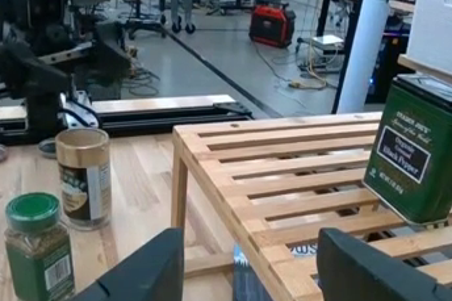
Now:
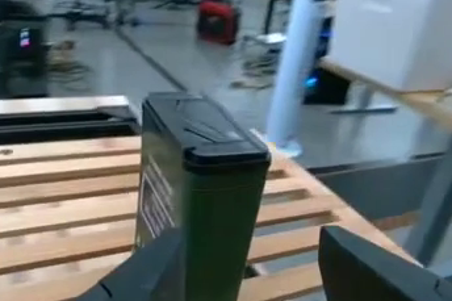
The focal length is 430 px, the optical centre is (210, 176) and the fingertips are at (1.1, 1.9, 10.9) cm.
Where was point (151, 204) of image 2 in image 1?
[393, 145]
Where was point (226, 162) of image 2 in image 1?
out of view
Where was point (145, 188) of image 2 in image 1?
[385, 135]
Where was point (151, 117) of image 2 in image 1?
[406, 88]
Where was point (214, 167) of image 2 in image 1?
out of view
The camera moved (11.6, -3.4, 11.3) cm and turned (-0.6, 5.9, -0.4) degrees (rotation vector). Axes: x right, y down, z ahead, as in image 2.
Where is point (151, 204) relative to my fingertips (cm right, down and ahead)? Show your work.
Match in image 1: (393, 145)
Lens distortion: small
Corrected for the turn = (393, 145) rotated by (0.6, -5.9, 0.4) degrees = (343, 143)
Shift in x = 343 - 151 = 192 px
Pixels from centre = 343 - 210 = 133 px
Depth = (focal length × move right - pixels from centre × move ahead) / shift = (430 × 11.6 - 133 × 11.3) / 192 = (4988 - 1502.9) / 192 = 3485.1 / 192 = 18.2 cm
Right of the camera = (x - centre x) × depth / focal length = (151 - 210) × 18.2 / 430 = -2.5 cm
Down from the camera = (y - centre y) × depth / focal length = (204 - 176) × 18.2 / 430 = 1.2 cm
From the fingertips = (right, down, depth) - fingertips = (-2.5, 1.2, 18.2) - (1.1, 1.9, 10.9) = (-3.6, -0.7, 7.3) cm
Is that point where the fingertips would close? no
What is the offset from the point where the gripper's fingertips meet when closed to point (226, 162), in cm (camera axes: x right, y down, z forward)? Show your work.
Match in image 1: out of view, so can't triangulate
Estimated depth ≈ 13.6 cm
Right of the camera = (x - centre x) × depth / focal length = (226 - 210) × 13.6 / 430 = 0.5 cm
Down from the camera = (y - centre y) × depth / focal length = (162 - 176) × 13.6 / 430 = -0.4 cm
From the fingertips = (right, down, depth) - fingertips = (0.5, -0.4, 13.6) - (1.1, 1.9, 10.9) = (-0.6, -2.3, 2.7) cm
Is that point where the fingertips would close? no
